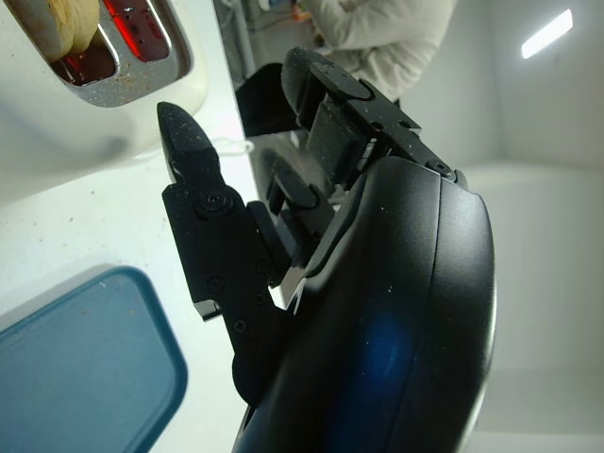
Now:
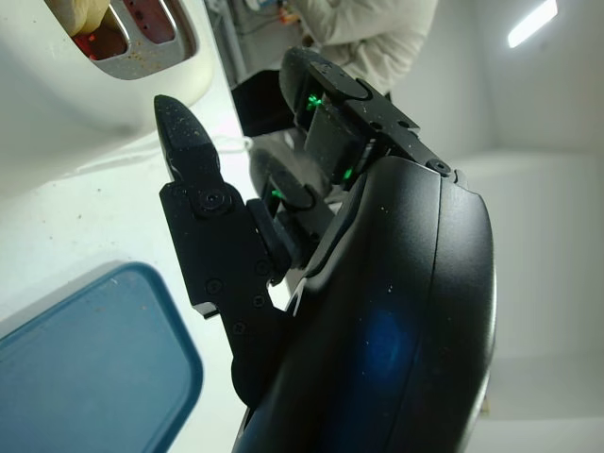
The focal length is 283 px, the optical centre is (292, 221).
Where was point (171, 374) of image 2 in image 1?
[155, 377]
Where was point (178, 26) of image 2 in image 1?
[173, 42]
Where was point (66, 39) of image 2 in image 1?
[47, 71]
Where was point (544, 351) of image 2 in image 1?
[536, 365]
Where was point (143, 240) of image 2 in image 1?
[136, 243]
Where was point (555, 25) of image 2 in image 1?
[569, 39]
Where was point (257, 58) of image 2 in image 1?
[266, 54]
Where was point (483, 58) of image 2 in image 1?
[495, 68]
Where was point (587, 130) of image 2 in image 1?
[595, 147]
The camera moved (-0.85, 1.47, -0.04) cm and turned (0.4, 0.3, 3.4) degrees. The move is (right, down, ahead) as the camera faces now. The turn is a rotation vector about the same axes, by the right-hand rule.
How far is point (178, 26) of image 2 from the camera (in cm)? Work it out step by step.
In image 1: (173, 42)
Lens distortion: small
With the camera's turn undone = (173, 42) rotated by (-0.4, -0.3, -3.4) degrees = (161, 52)
Shift in y = 52 - 26 = 26 px
Pixels from centre = 52 - 221 = -169 px
Depth = (focal length * move down - pixels from centre * move ahead) / shift = (283 * 1.47 - (-169) * (-0.04)) / 26 = (416.01 - 6.76) / 26 = 409.25 / 26 = 15.7 cm
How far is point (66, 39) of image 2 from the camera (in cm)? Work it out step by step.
In image 1: (47, 71)
Lens distortion: small
With the camera's turn undone = (47, 71) rotated by (-0.4, -0.3, -3.4) degrees = (37, 88)
Shift in y = 88 - 39 = 49 px
Pixels from centre = 88 - 221 = -133 px
Depth = (focal length * move down - pixels from centre * move ahead) / shift = (283 * 1.47 - (-133) * (-0.04)) / 49 = (416.01 - 5.32) / 49 = 410.69 / 49 = 8.4 cm
